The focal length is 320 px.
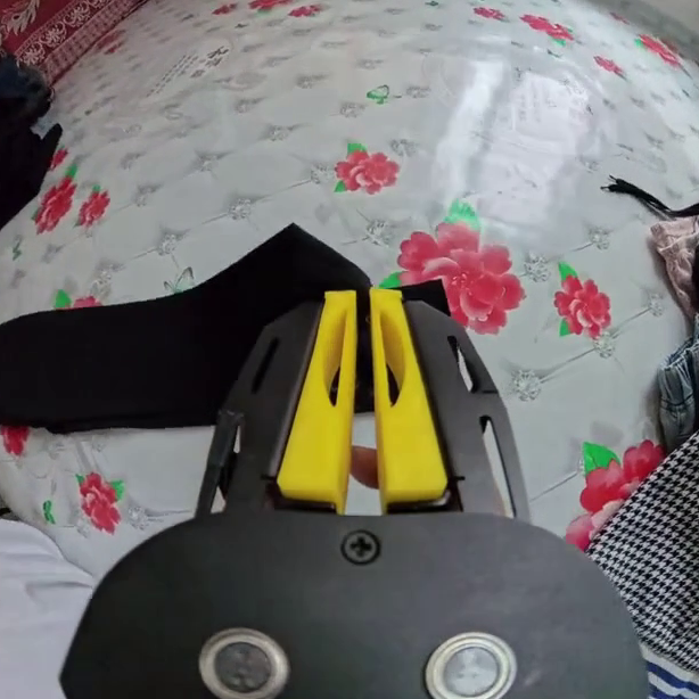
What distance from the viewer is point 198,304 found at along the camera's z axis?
0.396 m

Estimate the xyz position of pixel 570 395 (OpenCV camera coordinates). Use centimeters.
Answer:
(26.7, 6.4, 33.6)

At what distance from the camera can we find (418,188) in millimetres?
401

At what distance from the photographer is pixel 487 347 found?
1.168ft

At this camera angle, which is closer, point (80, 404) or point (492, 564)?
point (492, 564)

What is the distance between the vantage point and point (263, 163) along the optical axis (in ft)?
1.423

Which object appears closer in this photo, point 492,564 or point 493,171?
point 492,564

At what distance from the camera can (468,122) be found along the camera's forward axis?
0.419 metres

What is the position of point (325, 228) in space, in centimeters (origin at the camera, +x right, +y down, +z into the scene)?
(-3.3, -16.0, 40.2)

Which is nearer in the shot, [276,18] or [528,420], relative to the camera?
[528,420]

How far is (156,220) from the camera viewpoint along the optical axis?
0.435 meters

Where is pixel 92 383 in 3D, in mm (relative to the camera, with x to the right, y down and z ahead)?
(-377, 63, 385)

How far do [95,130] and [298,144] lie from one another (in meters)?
0.615

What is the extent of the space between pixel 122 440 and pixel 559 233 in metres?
0.674

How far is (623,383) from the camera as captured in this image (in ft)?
1.081

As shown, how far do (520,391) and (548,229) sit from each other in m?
0.230

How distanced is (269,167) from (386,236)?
0.221 meters

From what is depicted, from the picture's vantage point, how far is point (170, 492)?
355mm

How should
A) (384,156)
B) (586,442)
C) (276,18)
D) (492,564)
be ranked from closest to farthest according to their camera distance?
1. (492,564)
2. (586,442)
3. (384,156)
4. (276,18)

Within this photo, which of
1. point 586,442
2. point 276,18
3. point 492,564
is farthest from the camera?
point 276,18

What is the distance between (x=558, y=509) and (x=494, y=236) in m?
0.355

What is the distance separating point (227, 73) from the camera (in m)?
0.503

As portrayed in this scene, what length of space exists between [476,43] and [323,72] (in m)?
0.369
